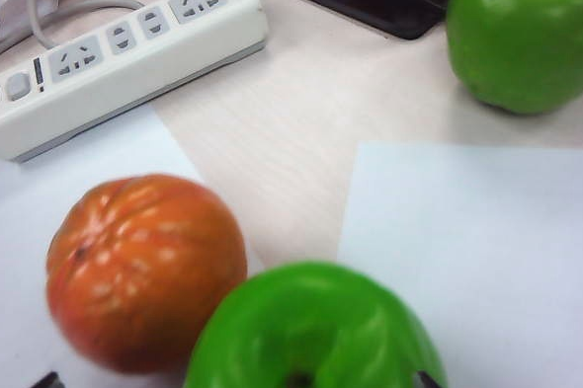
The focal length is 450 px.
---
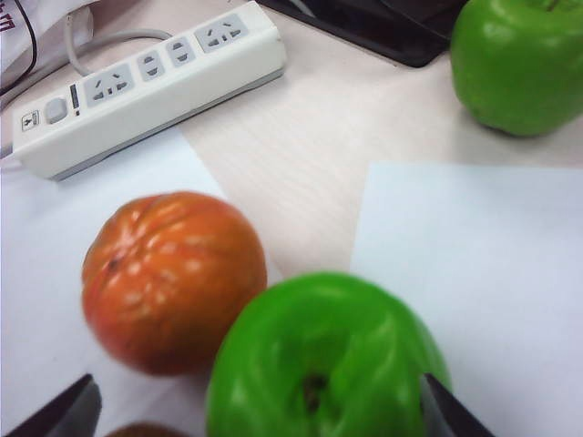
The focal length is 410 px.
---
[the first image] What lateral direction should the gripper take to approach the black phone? Right.
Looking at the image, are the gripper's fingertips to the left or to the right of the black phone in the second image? Left.
